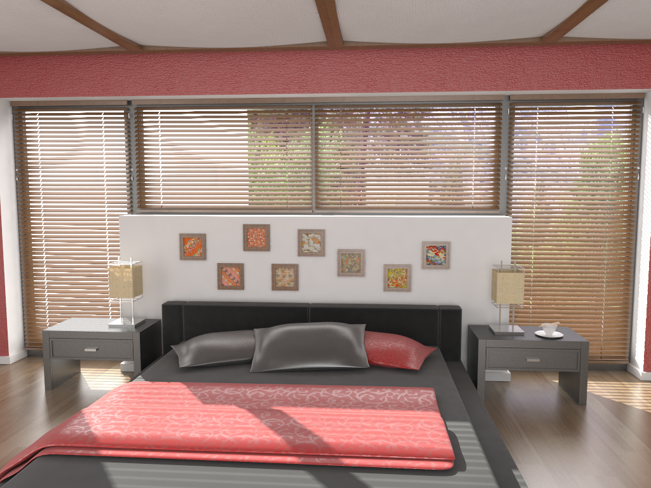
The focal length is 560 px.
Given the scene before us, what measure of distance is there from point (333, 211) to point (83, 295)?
85.6 inches

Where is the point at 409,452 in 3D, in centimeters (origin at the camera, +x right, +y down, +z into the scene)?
(33, 83, 225)

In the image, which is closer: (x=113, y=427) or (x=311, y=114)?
(x=113, y=427)

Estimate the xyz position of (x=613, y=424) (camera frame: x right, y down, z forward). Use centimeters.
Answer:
(171, 108, 336)

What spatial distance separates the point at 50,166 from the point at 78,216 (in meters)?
0.46

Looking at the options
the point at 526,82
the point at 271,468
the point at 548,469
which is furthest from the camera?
the point at 526,82

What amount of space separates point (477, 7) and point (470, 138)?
4.79 ft

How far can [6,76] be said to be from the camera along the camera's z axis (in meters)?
4.32

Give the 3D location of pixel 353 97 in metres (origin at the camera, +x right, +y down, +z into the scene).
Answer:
(0.21, -1.11, 4.28)

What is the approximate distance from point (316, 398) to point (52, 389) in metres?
2.17

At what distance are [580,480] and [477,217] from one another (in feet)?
6.16

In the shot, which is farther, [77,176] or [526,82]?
[77,176]

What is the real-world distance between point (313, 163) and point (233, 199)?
0.70 meters

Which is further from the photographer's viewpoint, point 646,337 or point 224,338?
point 646,337

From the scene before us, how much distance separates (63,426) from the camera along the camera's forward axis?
8.21 ft

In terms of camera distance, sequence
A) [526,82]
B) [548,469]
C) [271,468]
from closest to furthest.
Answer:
[271,468]
[548,469]
[526,82]

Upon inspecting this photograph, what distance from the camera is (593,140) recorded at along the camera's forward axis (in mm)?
4208

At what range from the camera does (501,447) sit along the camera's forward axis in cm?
265

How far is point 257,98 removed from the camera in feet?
14.2

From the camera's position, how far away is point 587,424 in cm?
337

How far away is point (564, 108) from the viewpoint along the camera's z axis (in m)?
4.18

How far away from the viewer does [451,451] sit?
2.26 m

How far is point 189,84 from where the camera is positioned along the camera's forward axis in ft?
13.8
